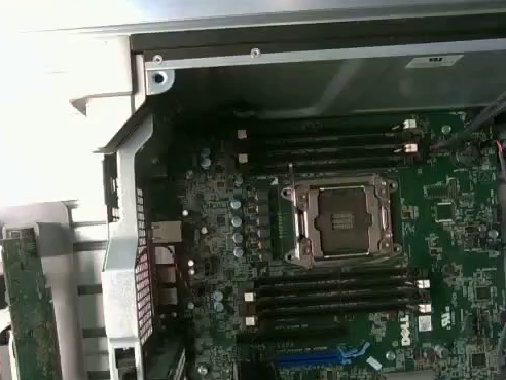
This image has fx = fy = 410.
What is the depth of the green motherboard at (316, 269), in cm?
36.4
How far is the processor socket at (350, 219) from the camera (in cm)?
35.9
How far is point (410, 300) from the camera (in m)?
0.351
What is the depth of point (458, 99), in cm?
33.2
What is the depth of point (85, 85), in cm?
20.4
